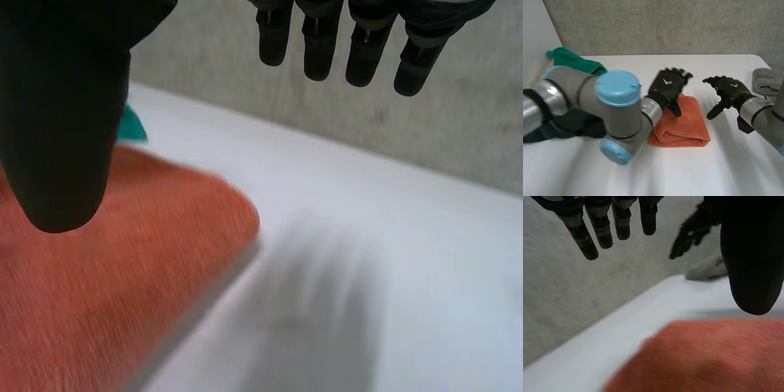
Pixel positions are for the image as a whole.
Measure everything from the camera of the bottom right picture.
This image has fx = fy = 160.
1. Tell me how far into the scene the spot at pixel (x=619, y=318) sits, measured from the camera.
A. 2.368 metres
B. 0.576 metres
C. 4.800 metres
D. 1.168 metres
B
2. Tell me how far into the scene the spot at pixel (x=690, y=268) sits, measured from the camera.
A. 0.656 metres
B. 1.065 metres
A
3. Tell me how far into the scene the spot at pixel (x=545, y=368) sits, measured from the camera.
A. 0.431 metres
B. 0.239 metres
A
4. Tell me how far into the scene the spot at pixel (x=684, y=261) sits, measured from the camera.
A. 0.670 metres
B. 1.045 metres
B
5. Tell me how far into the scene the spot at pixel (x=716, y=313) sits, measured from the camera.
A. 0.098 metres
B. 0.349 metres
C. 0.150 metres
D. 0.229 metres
B
